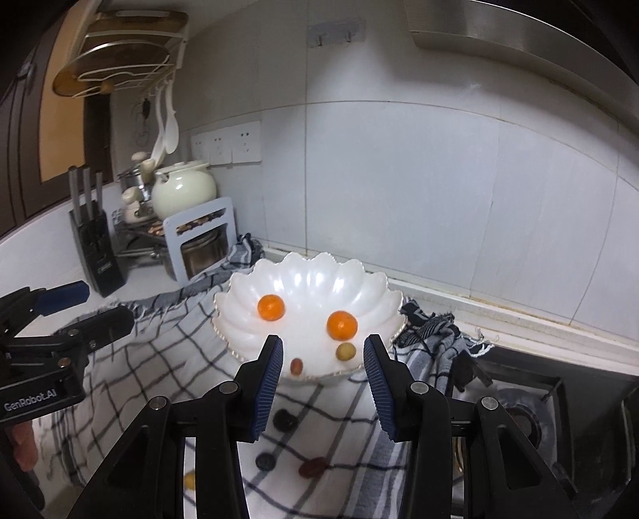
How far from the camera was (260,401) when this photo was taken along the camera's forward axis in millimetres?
76

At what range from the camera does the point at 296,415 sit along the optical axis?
25.9 centimetres

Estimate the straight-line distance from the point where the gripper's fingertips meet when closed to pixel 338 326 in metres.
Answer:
0.222

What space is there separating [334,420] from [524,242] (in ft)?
1.290

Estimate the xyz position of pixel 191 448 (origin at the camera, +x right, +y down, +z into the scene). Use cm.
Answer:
(-15.2, 20.1, 20.0)

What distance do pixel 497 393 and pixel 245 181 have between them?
60.2 cm

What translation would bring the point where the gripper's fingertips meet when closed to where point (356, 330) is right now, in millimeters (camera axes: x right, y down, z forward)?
(47, 45, 223)

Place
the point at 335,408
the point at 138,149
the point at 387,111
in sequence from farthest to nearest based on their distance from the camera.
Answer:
the point at 138,149, the point at 387,111, the point at 335,408

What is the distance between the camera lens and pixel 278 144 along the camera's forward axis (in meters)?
0.435

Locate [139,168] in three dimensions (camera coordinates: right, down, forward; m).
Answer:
(-0.487, -0.280, 0.469)

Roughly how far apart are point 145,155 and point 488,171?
2.554 ft

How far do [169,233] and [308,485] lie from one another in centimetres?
44.9

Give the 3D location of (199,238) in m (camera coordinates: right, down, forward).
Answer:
(-0.271, -0.078, 0.485)

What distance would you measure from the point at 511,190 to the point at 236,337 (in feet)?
1.546

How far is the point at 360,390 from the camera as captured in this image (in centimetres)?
28.6

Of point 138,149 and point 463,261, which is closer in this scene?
point 463,261

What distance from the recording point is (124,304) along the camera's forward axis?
40.6 centimetres

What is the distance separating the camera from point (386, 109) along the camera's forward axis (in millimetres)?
318

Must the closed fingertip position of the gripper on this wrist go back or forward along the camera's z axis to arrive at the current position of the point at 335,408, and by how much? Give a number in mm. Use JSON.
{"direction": "forward", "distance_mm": 139}

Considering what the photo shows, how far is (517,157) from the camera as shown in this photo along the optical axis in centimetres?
25.3

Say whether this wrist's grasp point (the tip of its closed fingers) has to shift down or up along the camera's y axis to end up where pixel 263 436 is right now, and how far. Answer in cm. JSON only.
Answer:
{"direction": "down", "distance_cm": 14.8}

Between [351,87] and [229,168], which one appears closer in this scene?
[351,87]

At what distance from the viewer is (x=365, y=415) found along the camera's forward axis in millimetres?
258

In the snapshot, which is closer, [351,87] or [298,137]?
[351,87]

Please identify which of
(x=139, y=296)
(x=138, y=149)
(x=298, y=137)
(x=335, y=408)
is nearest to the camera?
(x=335, y=408)

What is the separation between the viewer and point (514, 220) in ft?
0.982

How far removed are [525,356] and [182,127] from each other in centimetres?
96.3
